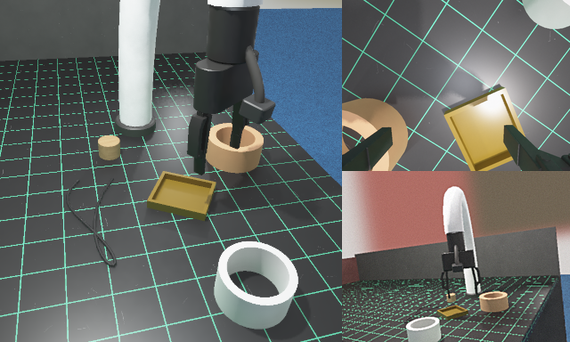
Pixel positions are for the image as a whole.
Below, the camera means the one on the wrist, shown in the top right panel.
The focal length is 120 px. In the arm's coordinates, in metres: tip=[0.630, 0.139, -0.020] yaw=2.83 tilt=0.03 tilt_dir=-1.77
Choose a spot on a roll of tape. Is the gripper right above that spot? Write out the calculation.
Roll of tape: at (362, 122)
Spot straight below the gripper: (452, 112)
Gap right in the image ≈ -0.088 m
Gap up in the image ≈ 0.002 m
Image right, in the arm's axes = (cos(yaw), sin(yaw)) = (cos(2.83), sin(2.83)) = (-0.952, 0.307)
Image up, in the arm's axes = (-sin(yaw), cos(yaw)) = (-0.307, -0.952)
Move = gap right × image right + gap up × image up = -0.088 × (-0.952, 0.307) + 0.002 × (-0.307, -0.952) = (0.083, -0.029) m
Goal = tip + move = (0.630, 0.139) + (0.083, -0.029) = (0.713, 0.110) m
Distance to move = √(0.083² + (-0.029)²) = 0.088 m
Lined up (within 0.02 m)? 0.088 ≥ 0.02, so no
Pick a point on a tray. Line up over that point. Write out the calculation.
Tray: at (483, 128)
Spot straight below the gripper: (452, 112)
Gap right in the image ≈ 0.044 m
Gap up in the image ≈ -0.029 m
Image right, in the arm's axes = (cos(yaw), sin(yaw)) = (cos(2.83), sin(2.83)) = (-0.952, 0.307)
Image up, in the arm's axes = (-sin(yaw), cos(yaw)) = (-0.307, -0.952)
Move = gap right × image right + gap up × image up = 0.044 × (-0.952, 0.307) + (-0.029) × (-0.307, -0.952) = (-0.033, 0.041) m
Goal = tip + move = (0.630, 0.139) + (-0.033, 0.041) = (0.597, 0.180) m
Distance to move = √((-0.033)² + 0.041²) = 0.053 m
Lined up before the move (within 0.02 m)? 0.053 ≥ 0.02, so no
